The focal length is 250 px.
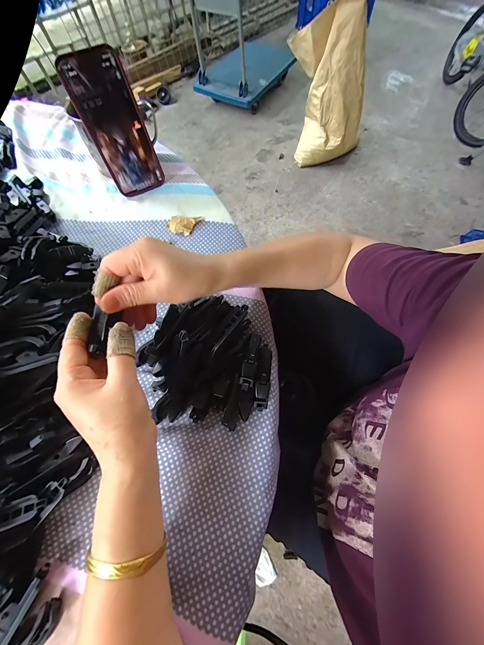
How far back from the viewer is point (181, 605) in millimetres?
211

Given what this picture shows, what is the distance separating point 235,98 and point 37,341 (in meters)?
2.212

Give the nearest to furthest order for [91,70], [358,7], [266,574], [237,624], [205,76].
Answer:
[237,624] → [91,70] → [266,574] → [358,7] → [205,76]

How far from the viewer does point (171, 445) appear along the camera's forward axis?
0.839ft

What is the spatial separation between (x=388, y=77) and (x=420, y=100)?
31.1 cm

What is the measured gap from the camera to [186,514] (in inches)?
9.37

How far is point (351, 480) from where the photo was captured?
10.51 inches

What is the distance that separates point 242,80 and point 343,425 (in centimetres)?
228.7

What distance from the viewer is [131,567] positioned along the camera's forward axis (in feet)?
0.549

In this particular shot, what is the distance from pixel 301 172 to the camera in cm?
158.2

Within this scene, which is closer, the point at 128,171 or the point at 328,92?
the point at 128,171

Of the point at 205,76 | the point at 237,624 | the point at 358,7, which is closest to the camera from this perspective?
the point at 237,624

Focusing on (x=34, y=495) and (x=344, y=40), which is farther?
(x=344, y=40)

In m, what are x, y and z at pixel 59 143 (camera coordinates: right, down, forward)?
(-0.340, -0.334, 0.465)

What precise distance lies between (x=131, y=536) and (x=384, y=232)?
5.352ft

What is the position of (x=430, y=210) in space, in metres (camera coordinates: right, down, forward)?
(1.099, -0.655, 1.452)

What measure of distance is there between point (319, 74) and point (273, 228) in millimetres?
764

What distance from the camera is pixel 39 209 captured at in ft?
1.245

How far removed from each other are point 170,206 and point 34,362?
0.278m

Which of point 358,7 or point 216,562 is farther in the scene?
point 358,7

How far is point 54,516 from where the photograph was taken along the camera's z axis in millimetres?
239

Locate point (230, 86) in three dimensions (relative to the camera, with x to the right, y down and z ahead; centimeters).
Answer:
(-8.2, -167.4, 177.0)

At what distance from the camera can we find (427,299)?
23.8cm
